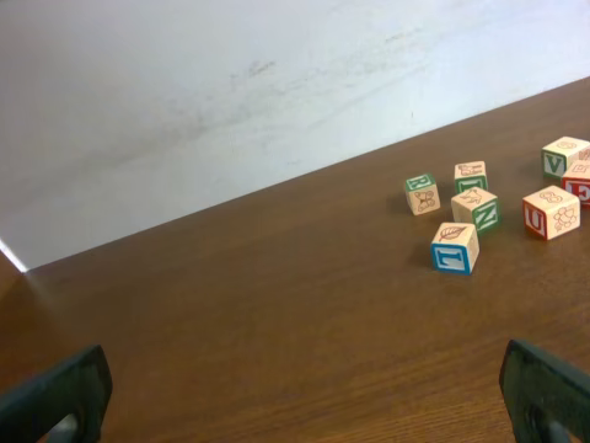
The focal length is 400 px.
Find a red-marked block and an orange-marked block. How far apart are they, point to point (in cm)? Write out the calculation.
Red-marked block: at (586, 183), depth ~ 34.2 cm
Orange-marked block: at (552, 213), depth ~ 32.4 cm
Difference across the image ~ 4.9 cm
Depth difference = 34.2 - 32.4 = 1.8 cm
Total distance = sqrt(difference across the image**2 + depth difference**2) = sqrt(4.9**2 + 1.8**2) = 5.2 cm
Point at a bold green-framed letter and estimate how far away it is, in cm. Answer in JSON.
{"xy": [419, 182], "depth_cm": 42.7}
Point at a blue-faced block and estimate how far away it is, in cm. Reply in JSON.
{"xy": [455, 247], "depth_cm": 32.9}
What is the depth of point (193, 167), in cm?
61.6
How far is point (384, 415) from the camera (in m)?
0.261
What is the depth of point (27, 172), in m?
0.607
